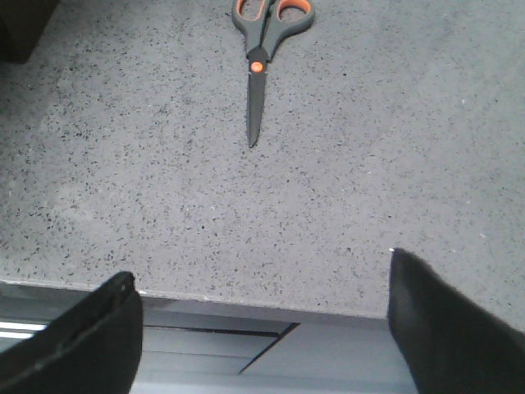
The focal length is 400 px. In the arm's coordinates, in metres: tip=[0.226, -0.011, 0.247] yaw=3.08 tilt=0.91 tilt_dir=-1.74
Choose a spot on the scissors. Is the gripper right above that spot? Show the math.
Scissors: pixel (265, 32)
Where the gripper would land: (238, 369)
Offset right in the picture ≈ 0.020 m
Offset up in the picture ≈ 0.287 m
Picture right, in the arm's axes = (cos(yaw), sin(yaw)) = (cos(3.08), sin(3.08)) = (-0.998, 0.062)
Picture up, in the arm's axes = (-sin(yaw), cos(yaw)) = (-0.062, -0.998)
Move = offset right × picture right + offset up × picture up = 0.020 × (-0.998, 0.062) + 0.287 × (-0.062, -0.998) = (-0.038, -0.285) m
Target = tip + move = (0.226, -0.011) + (-0.038, -0.285) = (0.188, -0.296) m
Length of the move = √((-0.038)² + (-0.285)²) = 0.288 m
Lined up (within 0.02 m)? 0.288 ≥ 0.02, so no
